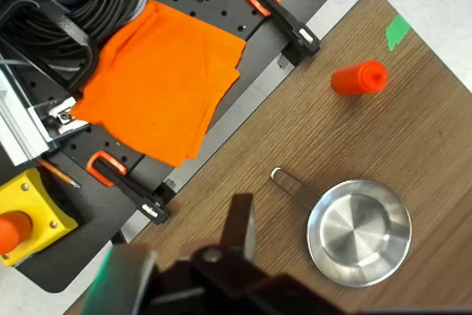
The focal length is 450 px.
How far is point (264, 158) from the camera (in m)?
0.561
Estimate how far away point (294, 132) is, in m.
0.565
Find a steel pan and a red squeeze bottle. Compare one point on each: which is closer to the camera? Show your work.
Steel pan: pixel (357, 234), depth ≈ 59.0 cm
Red squeeze bottle: pixel (356, 78), depth ≈ 48.7 cm
Depths: 48.7 < 59.0
Closer to the camera: red squeeze bottle
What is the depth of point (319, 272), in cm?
58.8
